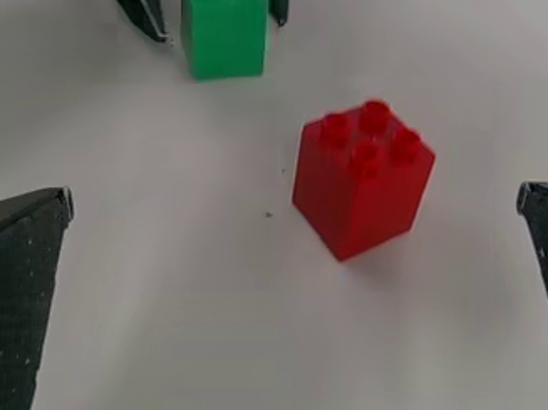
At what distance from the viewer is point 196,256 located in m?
0.215

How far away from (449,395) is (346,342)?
32 mm

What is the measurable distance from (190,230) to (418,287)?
7.7cm

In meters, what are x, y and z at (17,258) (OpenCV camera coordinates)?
(-0.031, 0.006, 0.080)

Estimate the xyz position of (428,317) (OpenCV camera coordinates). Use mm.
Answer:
(47, 34, 206)

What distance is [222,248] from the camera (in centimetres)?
21.8

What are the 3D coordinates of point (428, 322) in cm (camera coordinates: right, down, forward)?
(4.7, 3.5, 20.4)

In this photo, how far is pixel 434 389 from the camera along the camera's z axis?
0.620 feet

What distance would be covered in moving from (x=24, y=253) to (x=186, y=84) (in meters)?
0.201

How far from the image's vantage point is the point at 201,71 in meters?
0.275

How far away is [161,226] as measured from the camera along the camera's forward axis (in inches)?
8.75

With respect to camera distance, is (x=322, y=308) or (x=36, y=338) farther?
(x=322, y=308)

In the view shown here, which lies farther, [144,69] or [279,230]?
[144,69]

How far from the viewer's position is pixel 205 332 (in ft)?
0.646

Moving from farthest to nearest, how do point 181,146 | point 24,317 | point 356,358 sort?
1. point 181,146
2. point 356,358
3. point 24,317

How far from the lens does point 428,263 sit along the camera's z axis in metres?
0.220

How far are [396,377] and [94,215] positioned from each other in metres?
0.110

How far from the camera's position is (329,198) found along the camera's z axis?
211mm

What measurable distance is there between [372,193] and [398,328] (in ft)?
0.136

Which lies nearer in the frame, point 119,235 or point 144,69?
point 119,235

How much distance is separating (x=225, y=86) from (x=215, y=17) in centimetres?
3.0

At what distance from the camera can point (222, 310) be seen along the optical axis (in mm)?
202

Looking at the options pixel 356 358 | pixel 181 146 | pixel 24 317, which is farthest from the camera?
pixel 181 146
